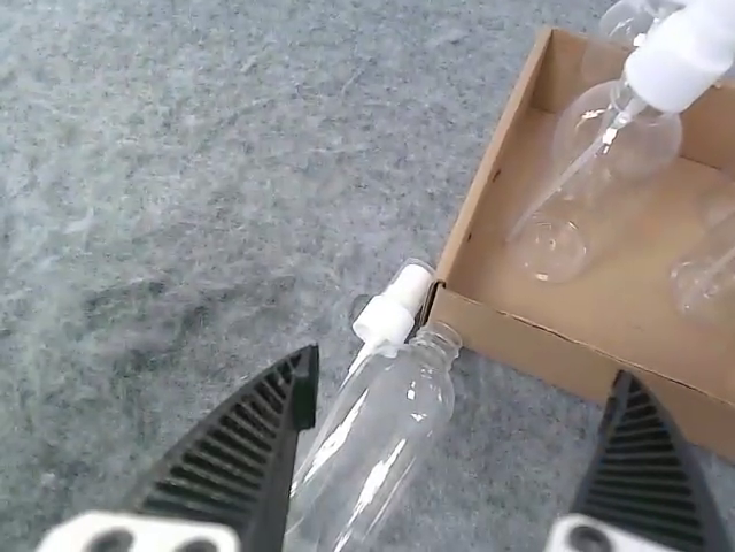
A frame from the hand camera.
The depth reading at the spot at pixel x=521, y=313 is twenty-four centimetres.
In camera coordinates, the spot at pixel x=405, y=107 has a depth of thirty centimetres.
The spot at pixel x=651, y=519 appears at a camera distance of eight centimetres.
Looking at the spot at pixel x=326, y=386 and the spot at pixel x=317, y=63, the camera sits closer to the spot at pixel x=326, y=386.
